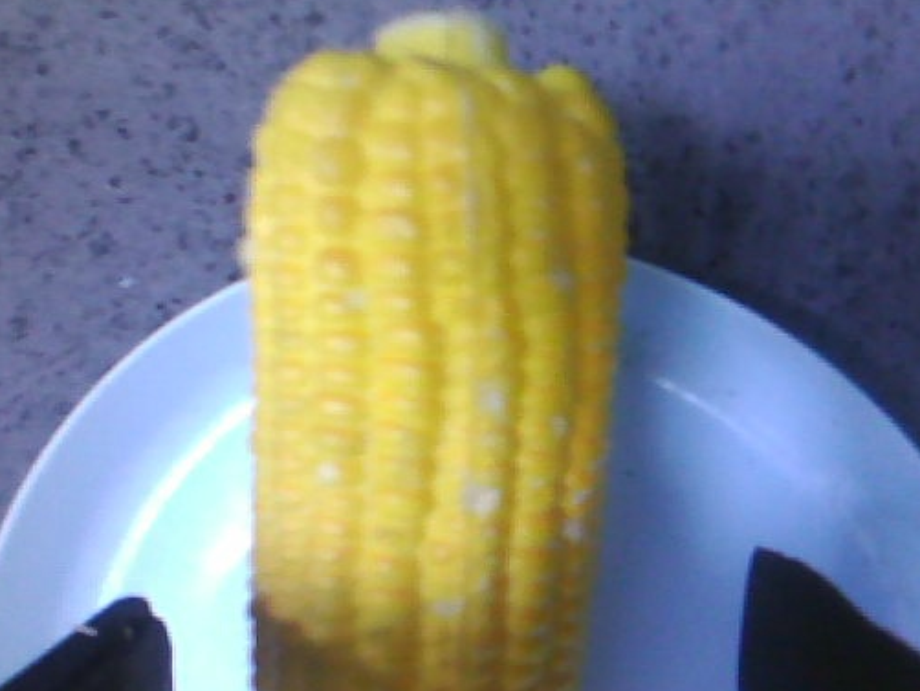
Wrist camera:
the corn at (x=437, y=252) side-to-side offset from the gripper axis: 4 mm to the left
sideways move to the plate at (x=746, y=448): 48 mm to the right
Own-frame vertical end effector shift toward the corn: Up
